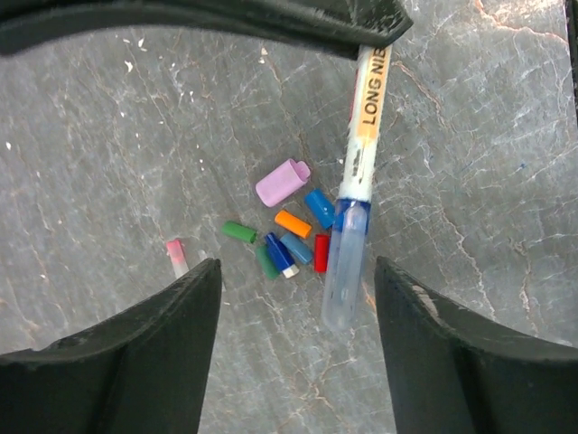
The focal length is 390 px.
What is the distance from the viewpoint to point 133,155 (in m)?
0.39

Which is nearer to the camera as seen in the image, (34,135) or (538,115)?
(538,115)

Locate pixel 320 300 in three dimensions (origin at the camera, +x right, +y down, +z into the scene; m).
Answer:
(0.027, 0.072, 0.337)

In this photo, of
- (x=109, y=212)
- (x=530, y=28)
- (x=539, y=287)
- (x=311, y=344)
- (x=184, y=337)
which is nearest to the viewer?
(x=184, y=337)

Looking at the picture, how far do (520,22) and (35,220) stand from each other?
0.51m

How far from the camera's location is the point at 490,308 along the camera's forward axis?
11.13 inches

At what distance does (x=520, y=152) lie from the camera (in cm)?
25.9

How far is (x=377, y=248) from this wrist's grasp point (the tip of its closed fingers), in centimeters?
17.4

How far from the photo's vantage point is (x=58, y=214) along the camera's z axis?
447mm

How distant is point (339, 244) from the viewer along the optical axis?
12.5 cm

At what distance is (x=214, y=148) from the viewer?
1.158 ft

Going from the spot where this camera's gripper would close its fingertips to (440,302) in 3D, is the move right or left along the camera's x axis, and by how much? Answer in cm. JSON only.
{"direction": "right", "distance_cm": 3.5}

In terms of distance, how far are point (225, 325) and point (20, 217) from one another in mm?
295

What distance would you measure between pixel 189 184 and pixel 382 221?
0.18 m

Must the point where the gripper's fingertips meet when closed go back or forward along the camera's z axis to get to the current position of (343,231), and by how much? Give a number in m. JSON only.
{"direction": "back", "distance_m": 0.025}

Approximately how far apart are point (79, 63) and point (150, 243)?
7.68 inches

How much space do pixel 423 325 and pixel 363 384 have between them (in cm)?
27.5

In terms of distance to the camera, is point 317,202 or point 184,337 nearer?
point 184,337

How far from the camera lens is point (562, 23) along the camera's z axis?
0.784 ft

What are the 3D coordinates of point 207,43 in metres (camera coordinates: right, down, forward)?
(-0.070, -0.149, 0.339)

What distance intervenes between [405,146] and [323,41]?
0.587 ft

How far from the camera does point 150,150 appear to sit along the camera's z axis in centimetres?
38.1

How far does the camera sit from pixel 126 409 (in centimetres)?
7.0

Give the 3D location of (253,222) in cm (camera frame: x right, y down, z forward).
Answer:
(-3.1, 0.5, 34.9)

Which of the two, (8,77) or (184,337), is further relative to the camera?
(8,77)

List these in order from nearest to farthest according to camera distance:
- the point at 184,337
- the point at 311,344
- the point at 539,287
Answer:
the point at 184,337, the point at 539,287, the point at 311,344

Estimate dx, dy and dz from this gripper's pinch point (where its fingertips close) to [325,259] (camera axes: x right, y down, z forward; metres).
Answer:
(0.027, 0.016, 0.172)
